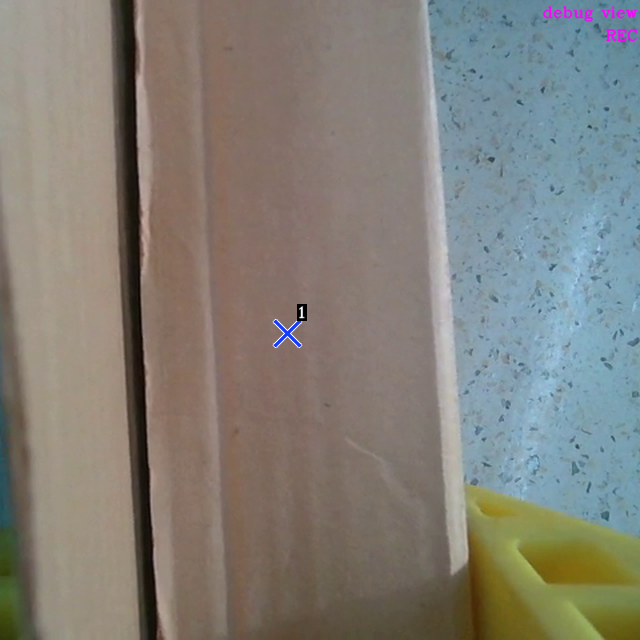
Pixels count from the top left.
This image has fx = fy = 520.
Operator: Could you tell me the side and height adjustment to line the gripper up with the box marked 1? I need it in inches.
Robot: About 0.1 inches left and 1.7 inches up.
